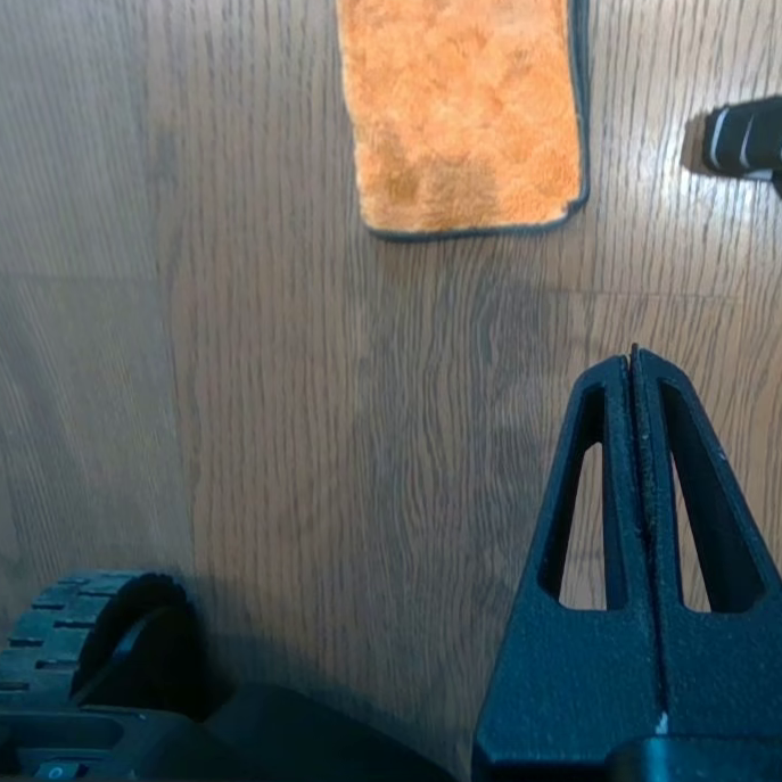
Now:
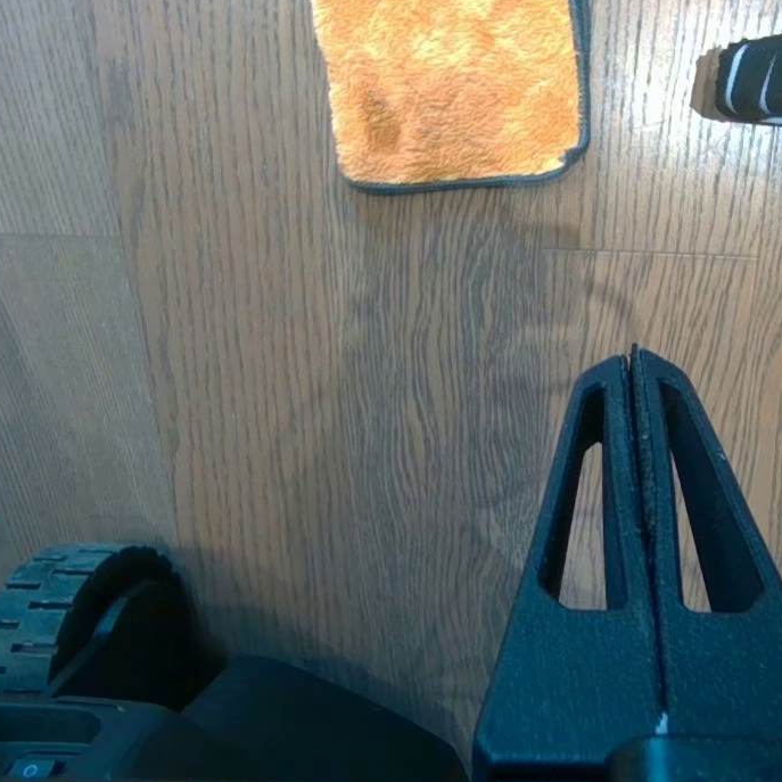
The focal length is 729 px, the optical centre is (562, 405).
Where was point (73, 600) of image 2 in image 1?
[96, 620]
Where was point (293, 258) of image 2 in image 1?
[316, 301]
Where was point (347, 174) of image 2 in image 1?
[369, 223]
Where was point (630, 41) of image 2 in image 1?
[625, 106]
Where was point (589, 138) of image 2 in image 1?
[588, 191]
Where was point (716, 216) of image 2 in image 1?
[705, 262]
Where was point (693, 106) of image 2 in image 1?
[683, 163]
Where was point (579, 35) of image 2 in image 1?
[580, 101]
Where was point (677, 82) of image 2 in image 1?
[668, 142]
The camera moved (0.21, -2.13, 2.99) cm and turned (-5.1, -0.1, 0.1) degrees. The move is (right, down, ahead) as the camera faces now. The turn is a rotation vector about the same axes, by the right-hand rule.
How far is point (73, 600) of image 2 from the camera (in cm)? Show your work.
Same point in image 1: (96, 620)
Lens distortion: small
With the camera's turn undone = (96, 620) rotated by (5.1, 0.1, -0.1) degrees = (108, 552)
Parallax in y = 552 - 600 = -48 px
Pixels from centre = 552 - 405 = 147 px
Depth = (focal length · move down - pixels from centre · move ahead) / parallax = (729 · (-2.13) - 147 · 2.99) / (-48) = (-1552.77 - 439.53) / (-48) = -1992.3 / (-48) = 41.5 cm
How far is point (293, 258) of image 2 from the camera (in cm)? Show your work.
Same point in image 1: (316, 301)
Lens distortion: small
With the camera's turn undone = (316, 301) rotated by (5.1, 0.1, -0.1) degrees = (313, 234)
Parallax in y = 234 - 258 = -24 px
Pixels from centre = 234 - 405 = -171 px
Depth = (focal length · move down - pixels from centre · move ahead) / parallax = (729 · (-2.13) - (-171) · 2.99) / (-24) = (-1552.77 - (-511.29)) / (-24) = -1041.48 / (-24) = 43.4 cm
